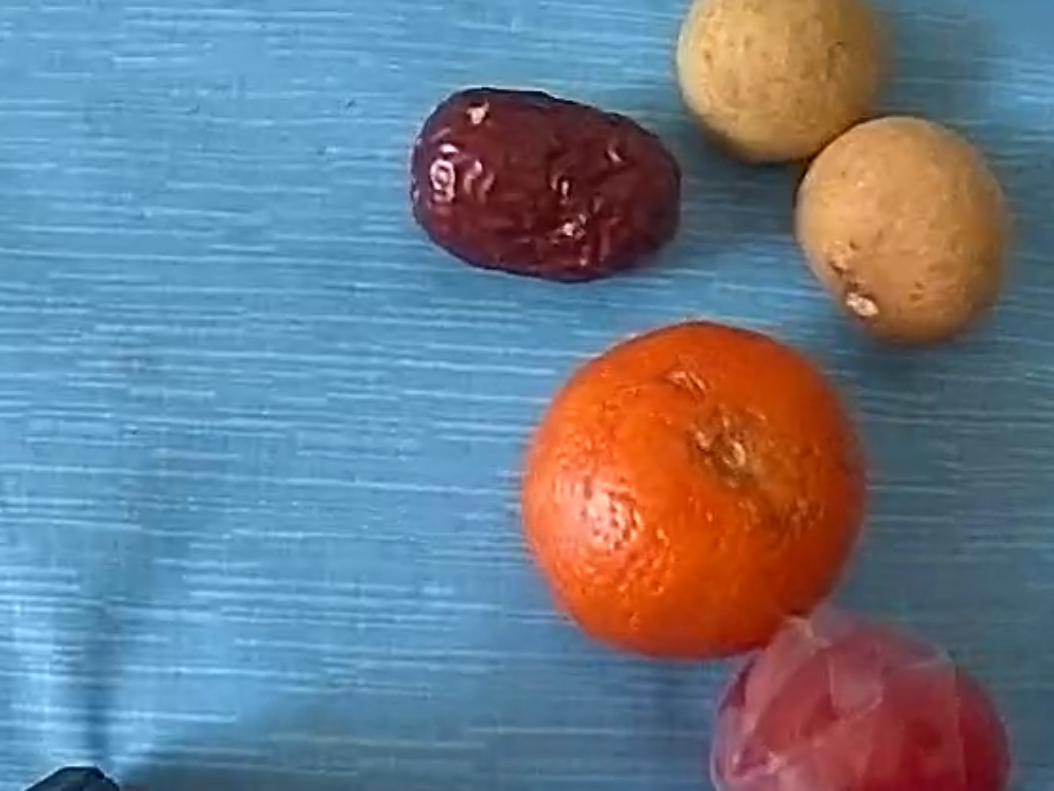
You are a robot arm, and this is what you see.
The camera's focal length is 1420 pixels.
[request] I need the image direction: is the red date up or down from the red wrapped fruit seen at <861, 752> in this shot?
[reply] up
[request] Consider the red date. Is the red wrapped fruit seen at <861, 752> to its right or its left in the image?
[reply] right
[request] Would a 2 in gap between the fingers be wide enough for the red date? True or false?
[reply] True
